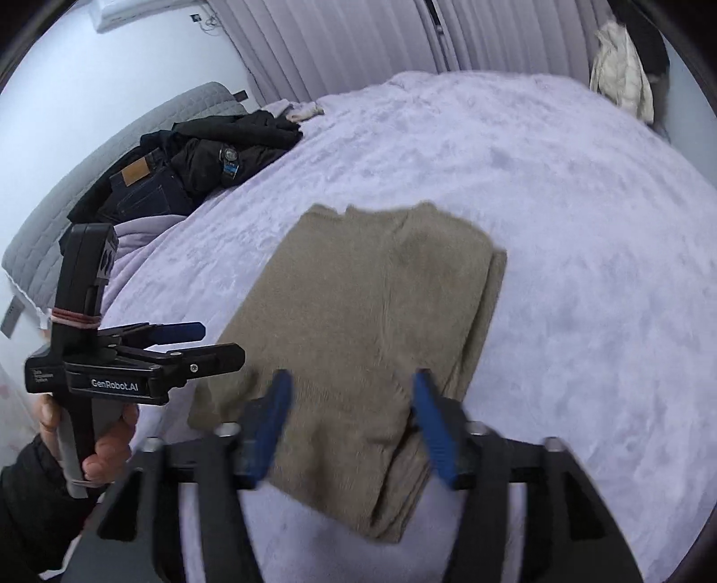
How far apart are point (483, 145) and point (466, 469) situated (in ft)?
1.45

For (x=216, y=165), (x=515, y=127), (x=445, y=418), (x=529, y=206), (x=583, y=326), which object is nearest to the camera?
(x=445, y=418)

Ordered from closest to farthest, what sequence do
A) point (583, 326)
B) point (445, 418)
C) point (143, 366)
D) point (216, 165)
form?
point (445, 418)
point (143, 366)
point (583, 326)
point (216, 165)

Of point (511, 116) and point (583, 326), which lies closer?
point (583, 326)

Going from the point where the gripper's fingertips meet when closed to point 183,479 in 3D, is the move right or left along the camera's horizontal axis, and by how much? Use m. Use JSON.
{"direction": "left", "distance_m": 0.053}

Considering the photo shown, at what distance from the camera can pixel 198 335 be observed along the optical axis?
0.24 m

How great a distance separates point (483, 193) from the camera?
279 millimetres

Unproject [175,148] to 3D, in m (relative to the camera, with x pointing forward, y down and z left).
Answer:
(0.560, -0.439, 0.490)

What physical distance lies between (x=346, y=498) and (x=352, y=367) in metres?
0.09

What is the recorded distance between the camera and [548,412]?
0.13 m

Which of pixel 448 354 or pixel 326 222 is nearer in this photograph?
pixel 448 354

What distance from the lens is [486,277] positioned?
196mm

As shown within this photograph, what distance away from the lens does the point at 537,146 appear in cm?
29.3

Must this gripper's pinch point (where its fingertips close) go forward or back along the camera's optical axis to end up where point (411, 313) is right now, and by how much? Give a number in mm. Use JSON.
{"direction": "forward", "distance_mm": 60}

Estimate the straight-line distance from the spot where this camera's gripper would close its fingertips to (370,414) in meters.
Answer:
0.04

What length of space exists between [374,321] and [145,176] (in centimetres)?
83.3

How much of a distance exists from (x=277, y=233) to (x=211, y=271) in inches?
4.90

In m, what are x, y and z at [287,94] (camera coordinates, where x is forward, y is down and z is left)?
(1.604, -1.605, 0.481)

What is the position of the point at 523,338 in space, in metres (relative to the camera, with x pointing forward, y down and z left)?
(0.168, 0.023, -0.123)

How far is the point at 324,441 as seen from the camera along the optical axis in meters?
0.16

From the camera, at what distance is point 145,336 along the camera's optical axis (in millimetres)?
188

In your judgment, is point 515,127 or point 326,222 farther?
point 515,127

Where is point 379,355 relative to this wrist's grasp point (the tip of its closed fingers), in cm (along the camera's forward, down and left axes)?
(5.2, -0.4, -1.8)

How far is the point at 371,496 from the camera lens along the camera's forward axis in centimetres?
13.1

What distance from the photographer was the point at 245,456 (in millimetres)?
68

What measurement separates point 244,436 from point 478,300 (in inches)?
6.53

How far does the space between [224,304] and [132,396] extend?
227mm
